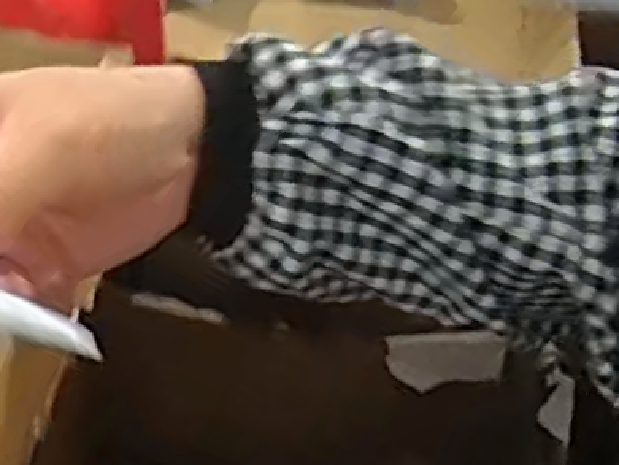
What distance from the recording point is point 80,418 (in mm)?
1064

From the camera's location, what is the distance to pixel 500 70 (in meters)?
0.949

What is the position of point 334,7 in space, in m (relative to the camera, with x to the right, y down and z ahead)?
(0.020, -0.199, 0.882)

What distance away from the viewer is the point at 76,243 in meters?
0.318

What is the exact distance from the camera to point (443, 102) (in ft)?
1.127

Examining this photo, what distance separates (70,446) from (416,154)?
836 mm

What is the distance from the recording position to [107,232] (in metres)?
0.322

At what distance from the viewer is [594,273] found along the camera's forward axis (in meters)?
0.347

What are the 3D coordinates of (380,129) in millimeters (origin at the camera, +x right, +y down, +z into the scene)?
(22, -33, 319)

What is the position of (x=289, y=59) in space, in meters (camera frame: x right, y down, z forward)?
(-0.007, -0.057, 0.327)

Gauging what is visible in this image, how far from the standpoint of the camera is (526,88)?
367 millimetres

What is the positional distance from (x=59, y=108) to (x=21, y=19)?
0.647 ft

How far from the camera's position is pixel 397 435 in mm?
893

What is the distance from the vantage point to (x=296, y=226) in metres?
0.328
